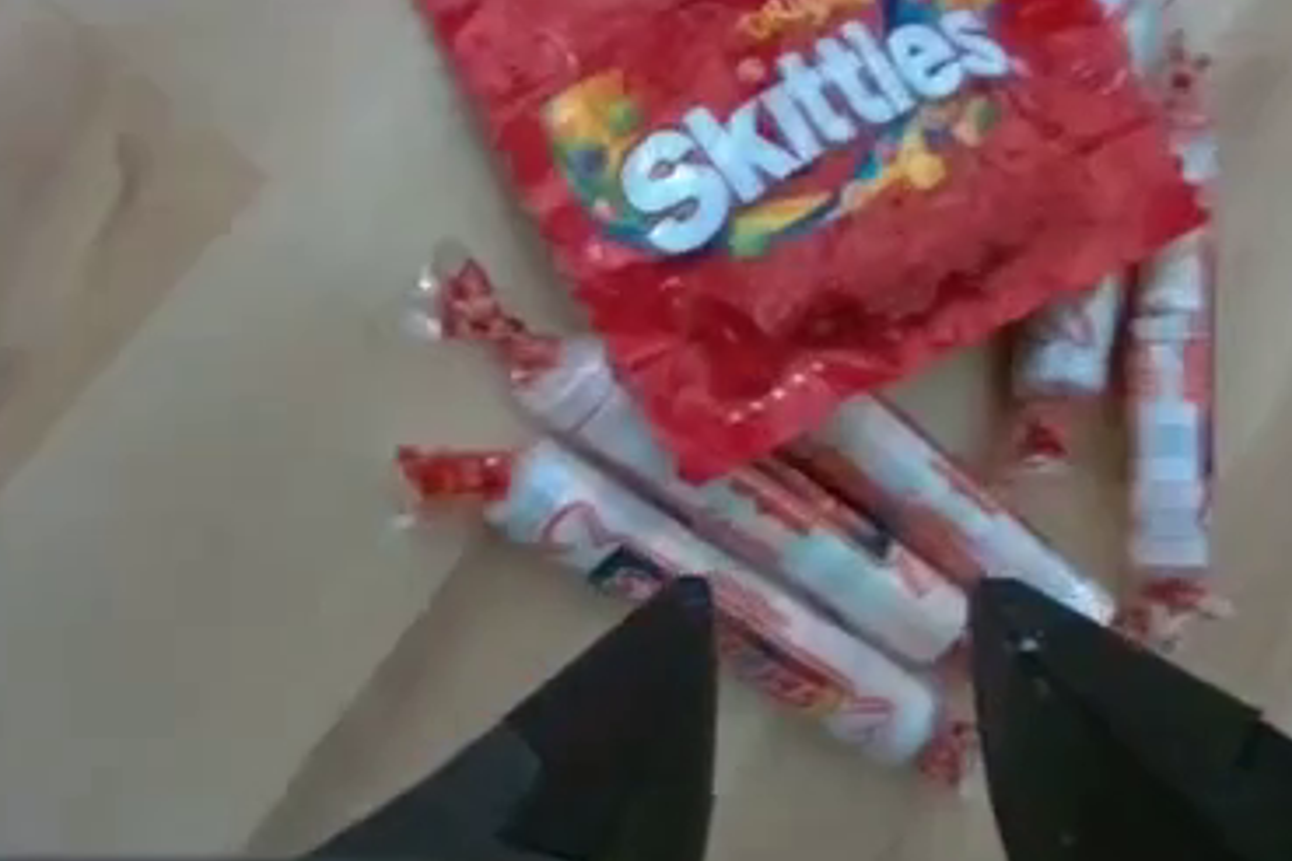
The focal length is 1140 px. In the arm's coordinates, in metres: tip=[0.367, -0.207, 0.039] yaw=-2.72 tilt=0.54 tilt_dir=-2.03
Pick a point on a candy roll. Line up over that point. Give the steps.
Candy roll: pixel (551, 502)
Spot straight below the gripper: (696, 574)
Error right in the picture ≈ -0.021 m
Error up in the picture ≈ 0.011 m
Picture right, in the arm's axes = (cos(yaw), sin(yaw)) = (cos(-2.72), sin(-2.72)) = (-0.912, -0.409)
Picture up, in the arm's axes = (-sin(yaw), cos(yaw)) = (0.409, -0.912)
Move = error right · picture right + error up · picture up = -0.021 · (-0.912, -0.409) + 0.011 · (0.409, -0.912) = (0.024, -0.001) m
New position = tip + move = (0.367, -0.207) + (0.024, -0.001) = (0.391, -0.208) m
Length of the move = √(0.024² + (-0.001)²) = 0.024 m
Lined up to begin with (within 0.02 m)? 0.024 ≥ 0.02, so no
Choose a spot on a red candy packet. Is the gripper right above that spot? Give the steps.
Red candy packet: pixel (786, 47)
Spot straight below the gripper: (696, 574)
Error right in the picture ≈ 0.007 m
Error up in the picture ≈ 0.065 m
Picture right, in the arm's axes = (cos(yaw), sin(yaw)) = (cos(-2.72), sin(-2.72)) = (-0.912, -0.409)
Picture up, in the arm's axes = (-sin(yaw), cos(yaw)) = (0.409, -0.912)
Move = error right · picture right + error up · picture up = 0.007 · (-0.912, -0.409) + 0.065 · (0.409, -0.912) = (0.020, -0.062) m
New position = tip + move = (0.367, -0.207) + (0.020, -0.062) = (0.387, -0.269) m
Length of the move = √(0.020² + (-0.062)²) = 0.065 m
Lined up (within 0.02 m)? 0.065 ≥ 0.02, so no
